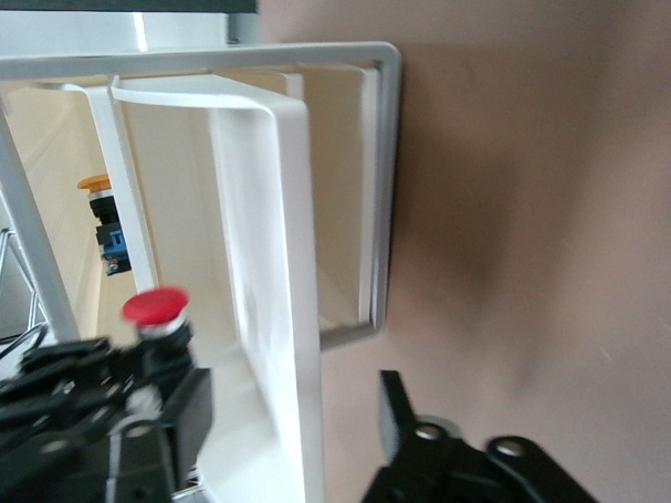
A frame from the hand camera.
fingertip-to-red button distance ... 14 cm.
